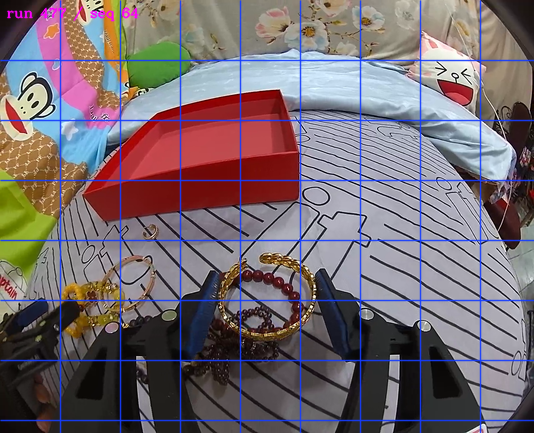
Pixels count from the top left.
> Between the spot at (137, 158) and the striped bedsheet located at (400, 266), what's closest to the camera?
The striped bedsheet located at (400, 266)
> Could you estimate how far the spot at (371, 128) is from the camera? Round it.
28 cm
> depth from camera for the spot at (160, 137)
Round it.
33 cm
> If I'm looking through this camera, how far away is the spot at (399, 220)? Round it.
16 cm
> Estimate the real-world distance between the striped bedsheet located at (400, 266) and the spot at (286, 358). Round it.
11 cm
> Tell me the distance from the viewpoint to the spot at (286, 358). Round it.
11 cm
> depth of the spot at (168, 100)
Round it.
41 cm
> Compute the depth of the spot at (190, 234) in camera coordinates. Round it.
18 cm
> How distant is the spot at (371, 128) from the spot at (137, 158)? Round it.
38 cm
